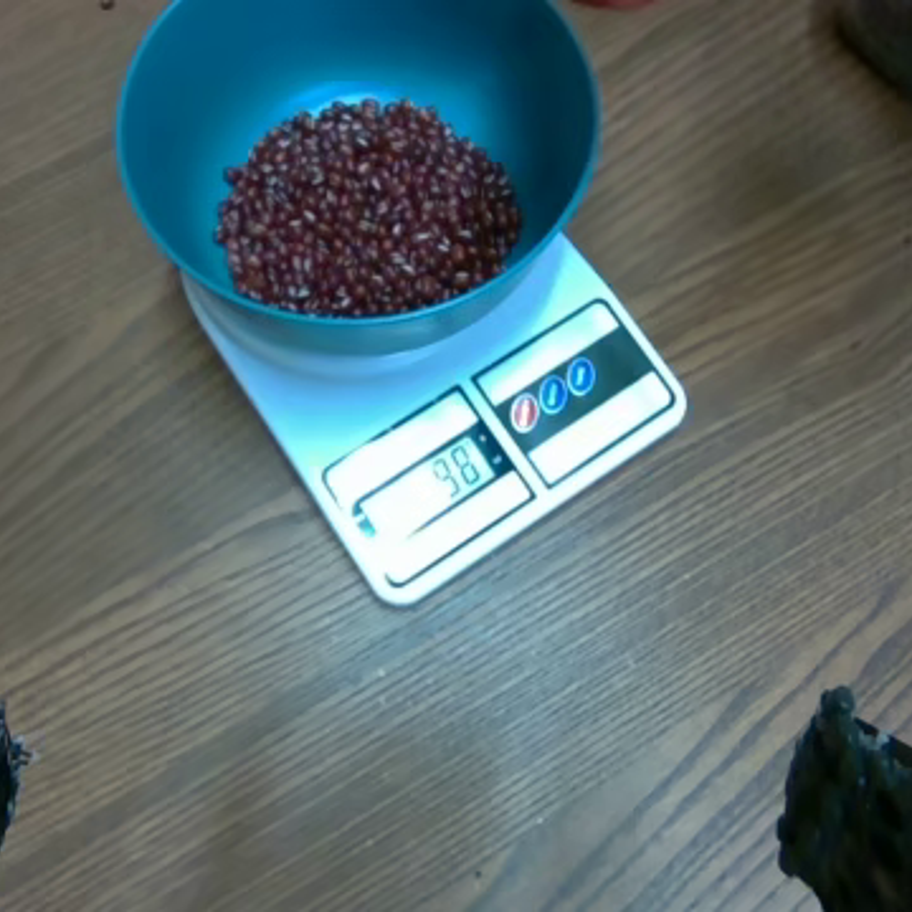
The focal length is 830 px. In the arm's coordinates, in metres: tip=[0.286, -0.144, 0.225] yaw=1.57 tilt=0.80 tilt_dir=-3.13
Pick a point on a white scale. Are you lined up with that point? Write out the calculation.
White scale: at (447, 439)
Where the gripper would land if lowered straight down: (418, 751)
Offset right in the image: about 0.011 m
Offset up in the image: about 0.119 m
Image right, in the arm's axes = (cos(yaw), sin(yaw)) = (cos(1.57), sin(1.57)) = (0.001, 1.000)
Image up, in the arm's axes = (-sin(yaw), cos(yaw)) = (-1.000, 0.001)
Move = offset right * image right + offset up * image up = 0.011 * (0.001, 1.000) + 0.119 * (-1.000, 0.001) = (-0.119, 0.011) m
Target = tip + move = (0.286, -0.144) + (-0.119, 0.011) = (0.167, -0.133) m
Length of the move = sqrt((-0.119)^2 + 0.011^2) = 0.120 m
Lined up (within 0.02 m)? 0.120 >= 0.02, so no
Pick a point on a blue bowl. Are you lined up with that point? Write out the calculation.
Blue bowl: at (244, 62)
Where the gripper would land if lowered straight down: (418, 751)
Offset right in the image: about -0.070 m
Offset up in the image: about 0.257 m
Image right, in the arm's axes = (cos(yaw), sin(yaw)) = (cos(1.57), sin(1.57)) = (0.001, 1.000)
Image up, in the arm's axes = (-sin(yaw), cos(yaw)) = (-1.000, 0.001)
Move = offset right * image right + offset up * image up = -0.070 * (0.001, 1.000) + 0.257 * (-1.000, 0.001) = (-0.257, -0.070) m
Target = tip + move = (0.286, -0.144) + (-0.257, -0.070) = (0.029, -0.214) m
Length of the move = sqrt((-0.257)^2 + (-0.070)^2) = 0.266 m
Lined up (within 0.02 m)? 0.266 >= 0.02, so no
